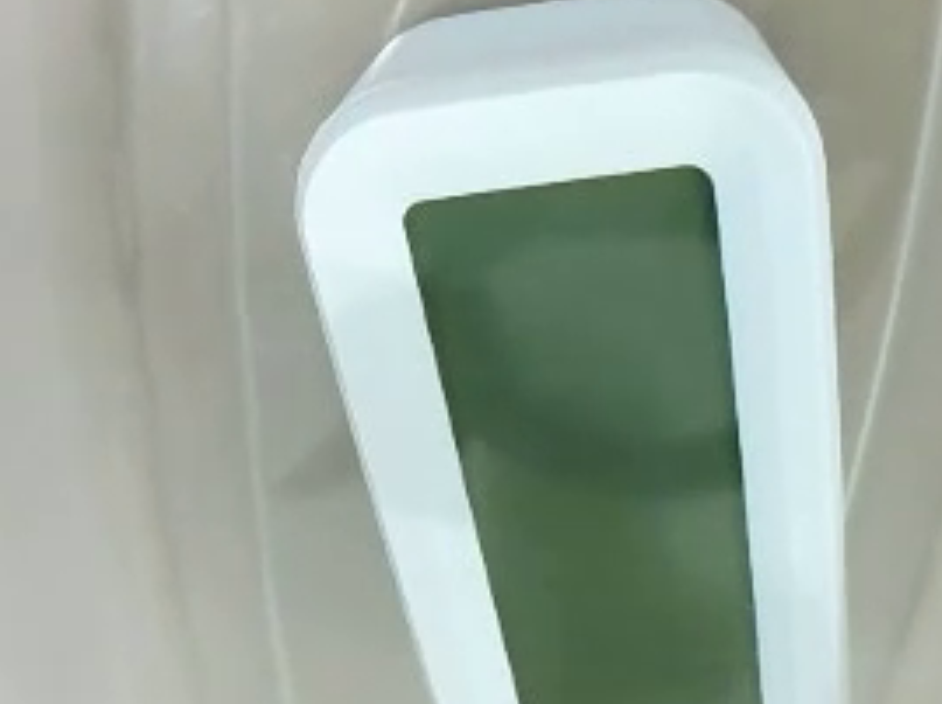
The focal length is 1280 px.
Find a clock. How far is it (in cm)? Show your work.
Pixel: (572, 555)
Endpoints: (352, 432), (833, 388)
Span in pixels = √((833 - 352)² + (432 - 388)²) = 483 px
Real span ≈ 6.9 cm
Depth = focal length × real span / span in pixels = 1280 × 6.9 / 483 = 18.3 cm
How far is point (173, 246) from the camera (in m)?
0.218
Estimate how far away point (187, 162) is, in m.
0.210
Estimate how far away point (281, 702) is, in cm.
27.6
